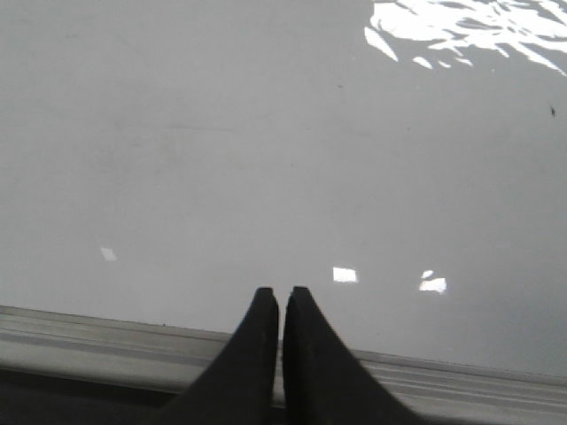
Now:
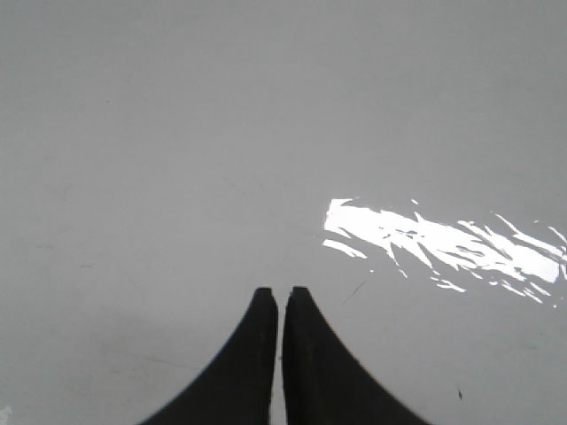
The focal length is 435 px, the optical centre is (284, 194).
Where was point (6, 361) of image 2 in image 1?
[27, 146]
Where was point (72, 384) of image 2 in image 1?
[103, 159]
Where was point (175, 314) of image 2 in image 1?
[198, 70]
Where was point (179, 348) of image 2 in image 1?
[210, 107]
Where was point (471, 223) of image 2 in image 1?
out of view
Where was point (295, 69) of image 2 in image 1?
out of view
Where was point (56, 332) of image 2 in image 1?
[70, 109]
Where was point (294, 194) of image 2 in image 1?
out of view
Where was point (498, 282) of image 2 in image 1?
out of view
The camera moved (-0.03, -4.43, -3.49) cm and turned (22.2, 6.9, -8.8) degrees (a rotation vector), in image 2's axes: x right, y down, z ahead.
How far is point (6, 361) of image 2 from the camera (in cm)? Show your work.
Match in image 1: (27, 146)
Lens distortion: small
Without the rotation = (27, 146) rotated by (-22.2, -6.9, 8.8) degrees = (-56, 272)
Disparity in y = 272 - 361 = -89 px
Pixels from centre = 272 - 194 = 78 px
Depth = (focal length * move down - pixels from centre * move ahead) / disparity = (435 * (-4.43) - 78 * (-3.49)) / (-89) = (-1927.05 - (-272.22)) / (-89) = -1654.83 / (-89) = 18.6 cm
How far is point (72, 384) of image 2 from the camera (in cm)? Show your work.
Match in image 1: (103, 159)
Lens distortion: small
Without the rotation = (103, 159) rotated by (-22.2, -6.9, 8.8) degrees = (25, 299)
Disparity in y = 299 - 384 = -85 px
Pixels from centre = 299 - 194 = 105 px
Depth = (focal length * move down - pixels from centre * move ahead) / disparity = (435 * (-4.43) - 105 * (-3.49)) / (-85) = (-1927.05 - (-366.45)) / (-85) = -1560.6 / (-85) = 18.4 cm
